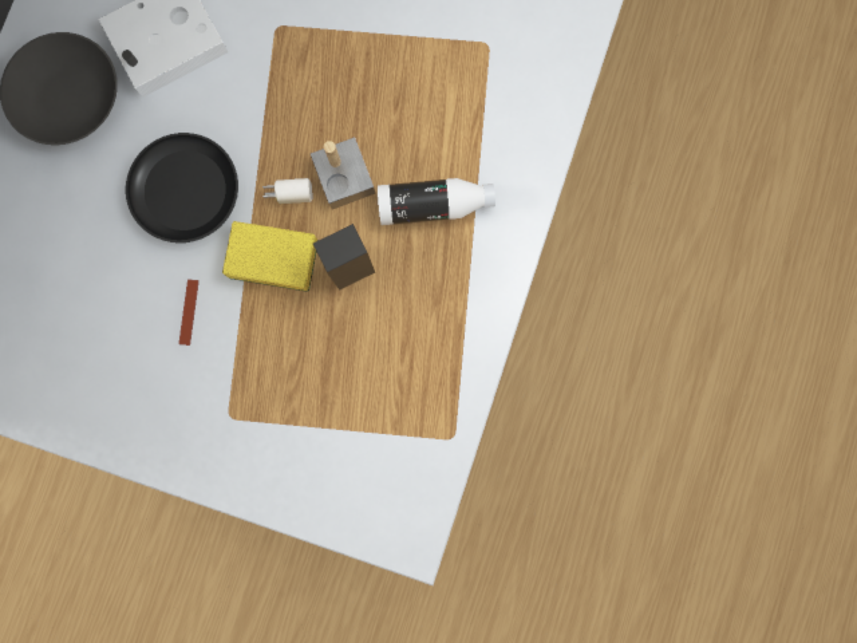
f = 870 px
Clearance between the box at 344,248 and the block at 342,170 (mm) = 61mm
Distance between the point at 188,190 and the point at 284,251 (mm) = 163mm
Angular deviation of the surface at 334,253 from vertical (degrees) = 90 deg
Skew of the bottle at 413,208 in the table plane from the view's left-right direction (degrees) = 5 deg
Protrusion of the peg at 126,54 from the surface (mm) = 22mm
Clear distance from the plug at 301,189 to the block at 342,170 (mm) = 13mm
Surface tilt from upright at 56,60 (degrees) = 59 deg
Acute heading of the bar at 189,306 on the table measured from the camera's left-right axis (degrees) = 84 deg
